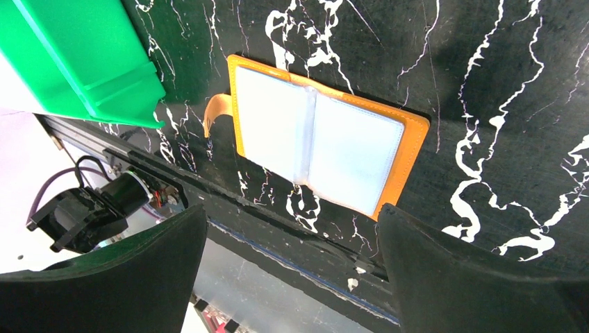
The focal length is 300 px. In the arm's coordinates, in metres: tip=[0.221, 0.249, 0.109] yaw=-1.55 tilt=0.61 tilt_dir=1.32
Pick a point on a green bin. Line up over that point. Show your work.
Green bin: pixel (72, 48)
Where the gripper would land: (361, 128)
Offset right in the picture ≈ -0.226 m
Offset up in the picture ≈ 0.028 m
Picture right, in the arm's axes = (cos(yaw), sin(yaw)) = (cos(-1.55), sin(-1.55)) = (0.021, -1.000)
Picture up, in the arm's axes = (-sin(yaw), cos(yaw)) = (1.000, 0.021)
Move = offset right × picture right + offset up × picture up = -0.226 × (0.021, -1.000) + 0.028 × (1.000, 0.021) = (0.023, 0.227) m
Goal = tip + move = (0.221, 0.249) + (0.023, 0.227) = (0.244, 0.476) m
Length of the move = √(0.023² + 0.227²) = 0.228 m
Lined up before moving (within 0.02 m)? 0.228 ≥ 0.02, so no
